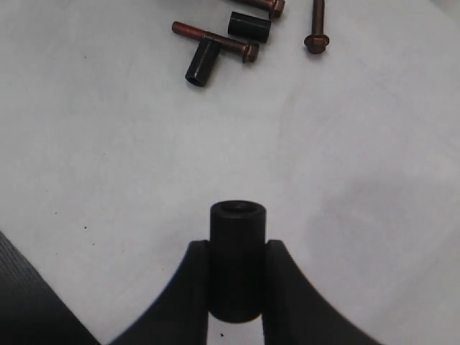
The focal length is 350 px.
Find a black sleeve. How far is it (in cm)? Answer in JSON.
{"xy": [237, 230], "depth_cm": 10.4}
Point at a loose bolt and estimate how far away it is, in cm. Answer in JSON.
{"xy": [215, 39], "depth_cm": 28.5}
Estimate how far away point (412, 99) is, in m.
0.298
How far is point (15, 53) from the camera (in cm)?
28.4
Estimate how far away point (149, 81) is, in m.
0.288
